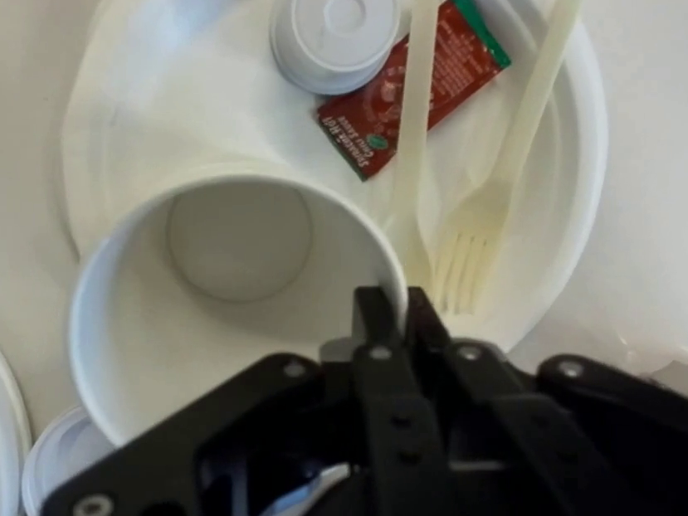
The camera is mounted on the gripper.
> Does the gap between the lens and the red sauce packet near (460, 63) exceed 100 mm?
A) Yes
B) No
A
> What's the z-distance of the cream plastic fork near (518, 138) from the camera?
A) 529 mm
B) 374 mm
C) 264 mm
C
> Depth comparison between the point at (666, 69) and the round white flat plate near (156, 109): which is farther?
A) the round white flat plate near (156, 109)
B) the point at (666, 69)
B
